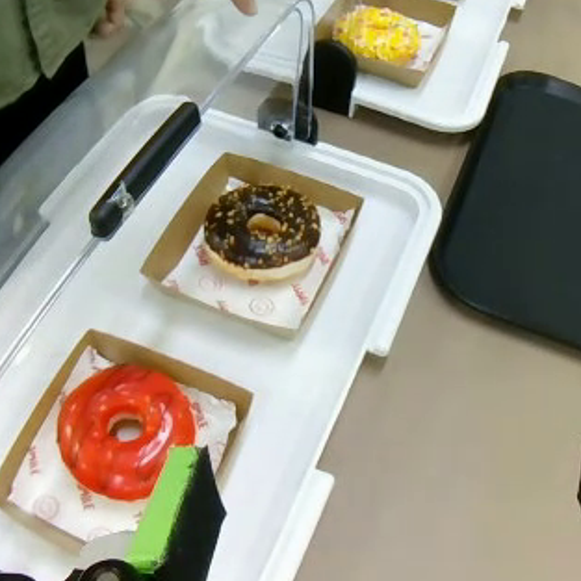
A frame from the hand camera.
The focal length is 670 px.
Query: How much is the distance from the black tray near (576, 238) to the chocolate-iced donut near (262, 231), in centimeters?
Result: Just about 28.6 cm.
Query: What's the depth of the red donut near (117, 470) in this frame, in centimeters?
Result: Approximately 38.5 cm.
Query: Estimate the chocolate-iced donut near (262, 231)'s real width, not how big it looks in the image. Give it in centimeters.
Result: Maybe 9.0 cm.
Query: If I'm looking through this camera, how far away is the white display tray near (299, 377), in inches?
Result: Around 18.8 in.
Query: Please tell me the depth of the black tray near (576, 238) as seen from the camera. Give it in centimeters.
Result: About 59.5 cm.
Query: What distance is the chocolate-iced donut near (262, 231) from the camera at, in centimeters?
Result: 52.3 cm from the camera.
